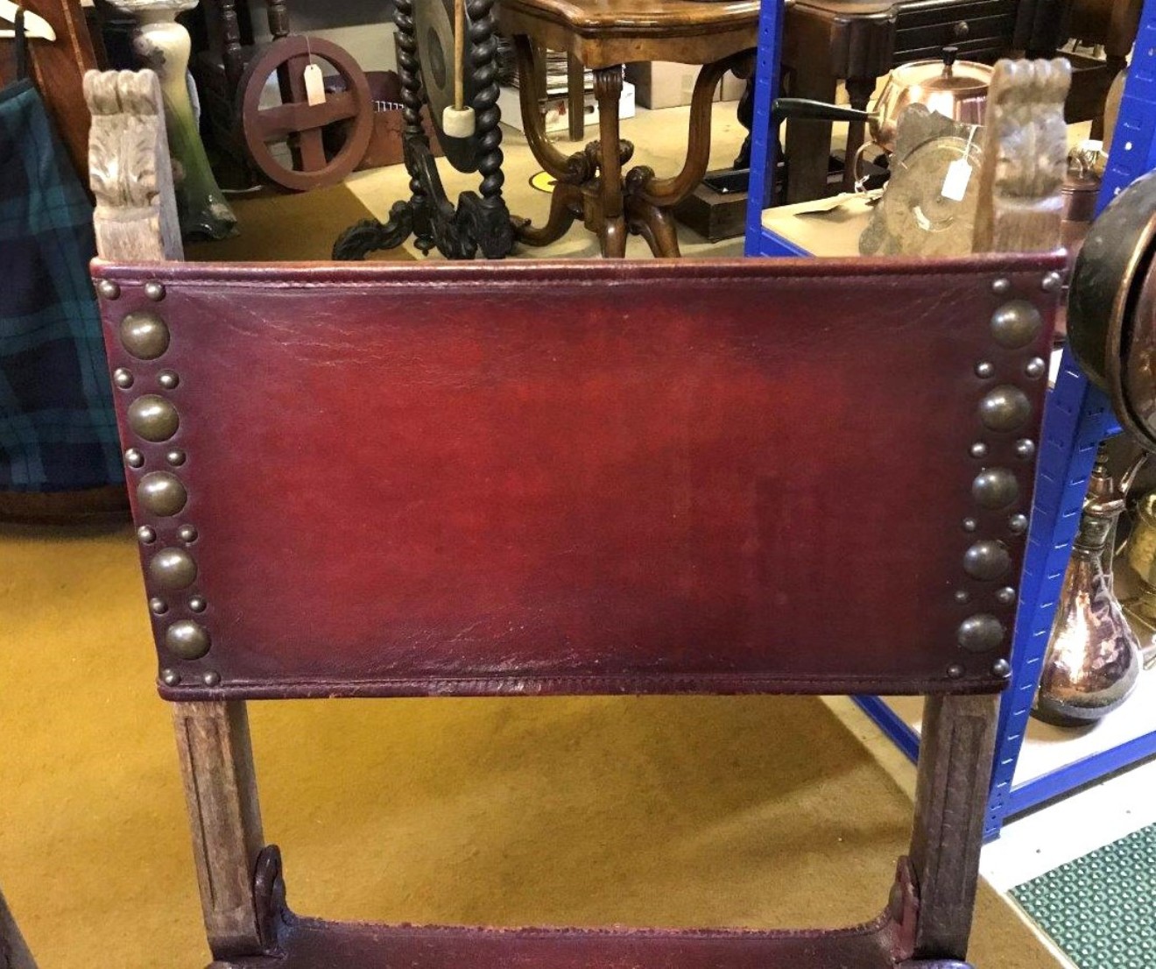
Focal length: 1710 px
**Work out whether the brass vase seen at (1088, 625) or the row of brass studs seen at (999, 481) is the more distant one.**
the brass vase

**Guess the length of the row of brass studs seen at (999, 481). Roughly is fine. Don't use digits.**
twenty-four centimetres

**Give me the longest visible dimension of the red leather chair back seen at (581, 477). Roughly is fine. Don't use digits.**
fifty-four centimetres

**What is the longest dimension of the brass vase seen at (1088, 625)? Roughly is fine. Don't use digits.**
twenty-six centimetres

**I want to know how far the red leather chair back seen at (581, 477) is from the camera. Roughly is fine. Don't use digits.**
one hundred three centimetres

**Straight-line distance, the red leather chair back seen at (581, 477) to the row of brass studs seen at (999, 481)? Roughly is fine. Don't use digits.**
twenty-five centimetres

